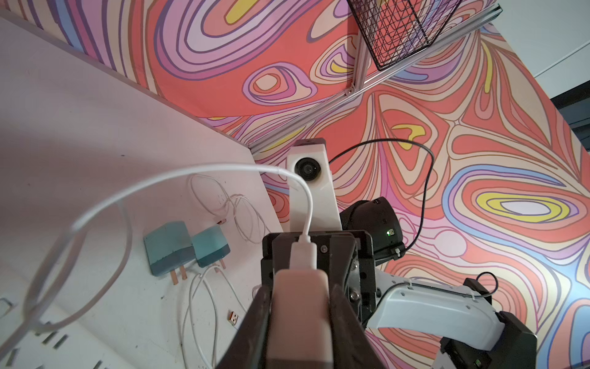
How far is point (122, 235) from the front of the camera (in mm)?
215

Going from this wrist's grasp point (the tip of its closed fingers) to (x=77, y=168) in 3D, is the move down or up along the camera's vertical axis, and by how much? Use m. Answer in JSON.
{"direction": "up", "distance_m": 0.062}

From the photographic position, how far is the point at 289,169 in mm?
169

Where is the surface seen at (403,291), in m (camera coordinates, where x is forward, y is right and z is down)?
(0.292, 0.153, 0.147)

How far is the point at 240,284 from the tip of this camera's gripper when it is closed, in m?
0.31

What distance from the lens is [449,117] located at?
0.69 m

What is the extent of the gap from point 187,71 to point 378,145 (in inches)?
24.09

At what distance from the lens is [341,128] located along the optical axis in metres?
0.77

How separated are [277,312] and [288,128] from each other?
2.503 feet

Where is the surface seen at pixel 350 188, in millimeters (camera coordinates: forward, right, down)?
(747, 195, 23)

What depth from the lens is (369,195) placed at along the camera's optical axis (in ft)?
2.40

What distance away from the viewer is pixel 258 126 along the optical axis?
2.375ft

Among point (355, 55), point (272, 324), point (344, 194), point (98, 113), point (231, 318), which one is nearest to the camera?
point (272, 324)

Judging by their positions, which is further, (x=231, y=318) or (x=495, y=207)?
(x=495, y=207)

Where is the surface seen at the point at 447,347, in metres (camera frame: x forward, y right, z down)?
(0.345, 0.255, 0.261)

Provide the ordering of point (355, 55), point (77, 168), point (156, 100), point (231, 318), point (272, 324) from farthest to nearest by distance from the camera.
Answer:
point (355, 55) → point (156, 100) → point (231, 318) → point (77, 168) → point (272, 324)

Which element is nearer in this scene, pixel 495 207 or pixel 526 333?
pixel 526 333

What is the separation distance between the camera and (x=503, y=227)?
628 millimetres

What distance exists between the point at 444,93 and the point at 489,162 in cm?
25.3

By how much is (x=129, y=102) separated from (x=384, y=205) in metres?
0.39

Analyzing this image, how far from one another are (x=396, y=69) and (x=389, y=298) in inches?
28.54

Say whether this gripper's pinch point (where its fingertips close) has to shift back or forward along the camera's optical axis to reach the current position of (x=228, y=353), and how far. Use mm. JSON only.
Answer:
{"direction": "back", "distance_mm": 35}

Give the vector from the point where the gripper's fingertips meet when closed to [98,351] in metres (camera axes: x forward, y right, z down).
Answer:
(0.046, -0.136, 0.058)

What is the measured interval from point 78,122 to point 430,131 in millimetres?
850

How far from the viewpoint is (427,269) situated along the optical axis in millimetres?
668

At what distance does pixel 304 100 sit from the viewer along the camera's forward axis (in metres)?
0.71

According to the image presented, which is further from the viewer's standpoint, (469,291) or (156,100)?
(156,100)
